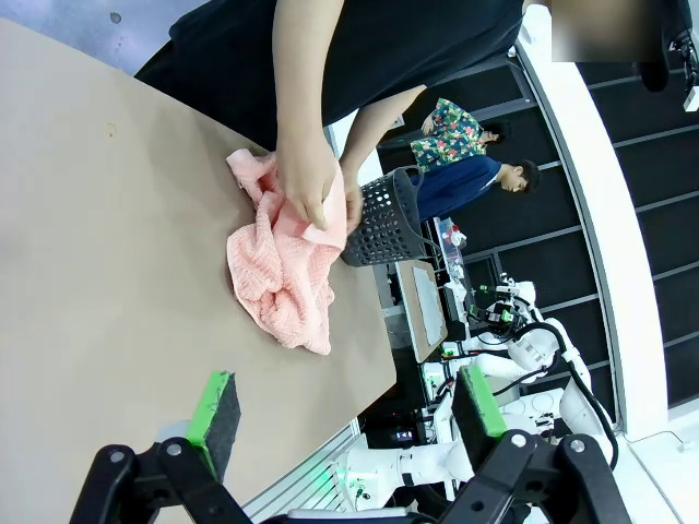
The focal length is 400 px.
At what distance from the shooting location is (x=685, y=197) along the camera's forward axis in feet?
11.407

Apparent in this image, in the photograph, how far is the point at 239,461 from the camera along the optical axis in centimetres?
47.7

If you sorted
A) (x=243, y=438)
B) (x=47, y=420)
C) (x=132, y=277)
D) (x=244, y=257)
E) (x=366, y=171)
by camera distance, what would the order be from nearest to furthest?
(x=47, y=420) → (x=132, y=277) → (x=243, y=438) → (x=244, y=257) → (x=366, y=171)

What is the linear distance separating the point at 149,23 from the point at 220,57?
1.706 metres

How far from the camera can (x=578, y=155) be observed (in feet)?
13.154

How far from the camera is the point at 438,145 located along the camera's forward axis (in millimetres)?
3039

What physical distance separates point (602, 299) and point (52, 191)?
5.008m

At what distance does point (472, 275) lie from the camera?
471.4 cm

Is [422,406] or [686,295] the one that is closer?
[422,406]

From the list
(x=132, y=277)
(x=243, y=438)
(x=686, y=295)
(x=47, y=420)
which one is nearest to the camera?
(x=47, y=420)

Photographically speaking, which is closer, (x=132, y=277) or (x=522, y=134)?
(x=132, y=277)

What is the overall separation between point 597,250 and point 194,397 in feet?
15.396

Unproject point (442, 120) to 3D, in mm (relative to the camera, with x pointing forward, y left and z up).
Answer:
(2995, -759, 1192)

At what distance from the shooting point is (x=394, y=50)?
1.975 feet

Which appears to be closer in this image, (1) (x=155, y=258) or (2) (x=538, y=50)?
(1) (x=155, y=258)

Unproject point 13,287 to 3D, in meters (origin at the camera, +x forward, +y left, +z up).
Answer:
(0.259, 0.296, -0.017)

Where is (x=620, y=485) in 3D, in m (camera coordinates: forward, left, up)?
(2.888, -2.747, -2.194)

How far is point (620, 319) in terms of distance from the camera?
12.402 feet

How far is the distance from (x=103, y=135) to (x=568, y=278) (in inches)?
192.10

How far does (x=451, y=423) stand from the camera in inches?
86.55

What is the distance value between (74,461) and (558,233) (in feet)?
16.249

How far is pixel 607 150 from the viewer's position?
3.871 metres

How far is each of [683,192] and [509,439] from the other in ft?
17.393
